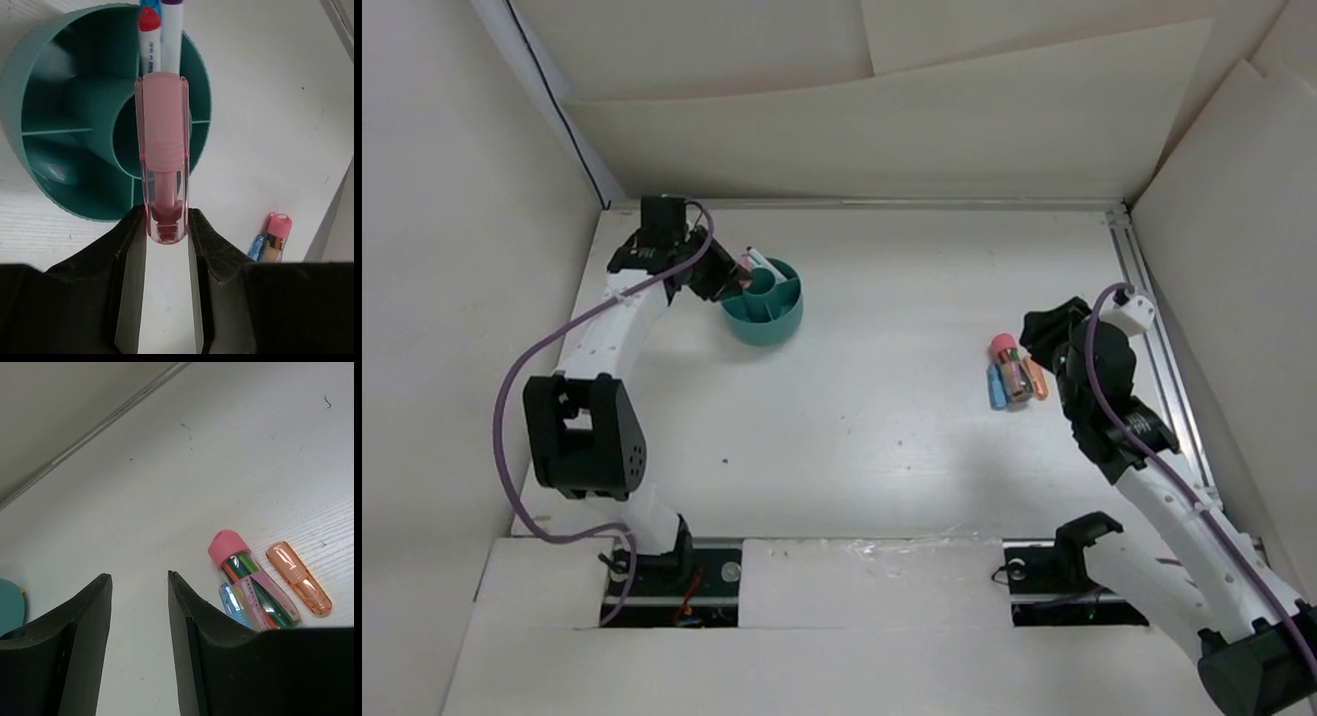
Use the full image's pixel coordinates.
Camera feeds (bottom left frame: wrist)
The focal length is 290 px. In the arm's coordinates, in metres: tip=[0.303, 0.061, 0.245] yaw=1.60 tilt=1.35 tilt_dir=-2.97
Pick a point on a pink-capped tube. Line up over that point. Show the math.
Pink-capped tube: at (248, 576)
Where the gripper would land: (256, 628)
Error right in the picture ≈ 0.010 m, after correcting for the viewing angle (in raw pixels, the point is left of the landing spot)
Error up in the picture ≈ 0.047 m
Picture right, in the arm's axes = (cos(yaw), sin(yaw)) = (cos(1.60), sin(1.60)) = (-0.029, 1.000)
Picture up, in the arm's axes = (-sin(yaw), cos(yaw)) = (-1.000, -0.029)
Move = error right × picture right + error up × picture up = 0.010 × (-0.029, 1.000) + 0.047 × (-1.000, -0.029) = (-0.047, 0.009) m
Goal = tip + move = (0.303, 0.061) + (-0.047, 0.009) = (0.256, 0.070) m
Distance to move = √((-0.047)² + 0.009²) = 0.048 m
Lined up to begin with (within 0.02 m)? 0.048 ≥ 0.02, so no
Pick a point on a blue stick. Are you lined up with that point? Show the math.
Blue stick: at (231, 599)
Where the gripper would land: (256, 628)
Error right in the picture ≈ -0.019 m
Error up in the picture ≈ 0.032 m
Picture right, in the arm's axes = (cos(yaw), sin(yaw)) = (cos(1.60), sin(1.60)) = (-0.029, 1.000)
Picture up, in the arm's axes = (-sin(yaw), cos(yaw)) = (-1.000, -0.029)
Move = error right × picture right + error up × picture up = -0.019 × (-0.029, 1.000) + 0.032 × (-1.000, -0.029) = (-0.031, -0.020) m
Goal = tip + move = (0.303, 0.061) + (-0.031, -0.020) = (0.272, 0.041) m
Distance to move = √((-0.031)² + (-0.020)²) = 0.037 m
Lined up (within 0.02 m)? 0.037 ≥ 0.02, so no
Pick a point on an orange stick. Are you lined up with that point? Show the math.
Orange stick: at (297, 577)
Where the gripper would land: (256, 628)
Error right in the picture ≈ 0.053 m
Error up in the picture ≈ 0.044 m
Picture right, in the arm's axes = (cos(yaw), sin(yaw)) = (cos(1.60), sin(1.60)) = (-0.029, 1.000)
Picture up, in the arm's axes = (-sin(yaw), cos(yaw)) = (-1.000, -0.029)
Move = error right × picture right + error up × picture up = 0.053 × (-0.029, 1.000) + 0.044 × (-1.000, -0.029) = (-0.046, 0.052) m
Goal = tip + move = (0.303, 0.061) + (-0.046, 0.052) = (0.257, 0.113) m
Distance to move = √((-0.046)² + 0.052²) = 0.069 m
Lined up (within 0.02 m)? 0.069 ≥ 0.02, so no
